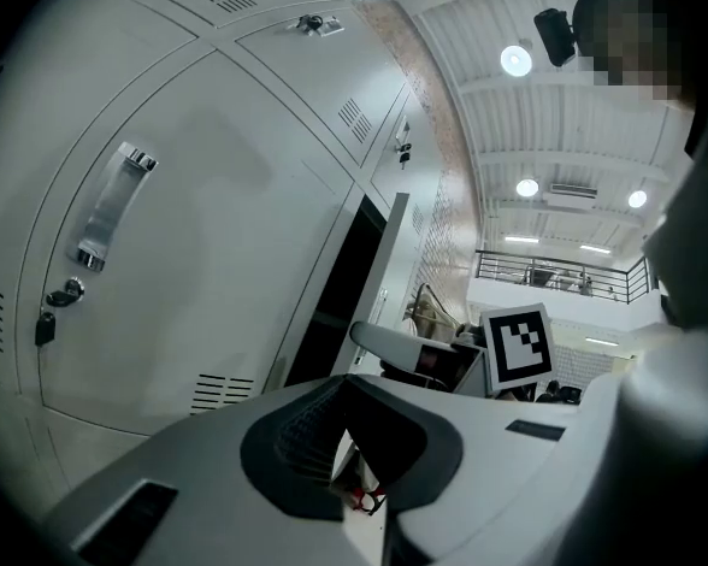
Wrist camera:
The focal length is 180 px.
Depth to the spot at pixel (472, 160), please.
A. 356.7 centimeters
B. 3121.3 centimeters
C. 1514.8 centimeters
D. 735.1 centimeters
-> A
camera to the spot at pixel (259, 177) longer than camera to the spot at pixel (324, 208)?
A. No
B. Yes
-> A
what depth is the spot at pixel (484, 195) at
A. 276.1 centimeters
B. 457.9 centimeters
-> B
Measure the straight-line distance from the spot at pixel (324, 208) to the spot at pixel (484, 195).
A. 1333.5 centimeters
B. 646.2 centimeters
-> B
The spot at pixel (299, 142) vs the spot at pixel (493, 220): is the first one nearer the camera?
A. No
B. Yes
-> B
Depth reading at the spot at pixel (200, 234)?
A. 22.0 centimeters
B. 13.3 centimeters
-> B
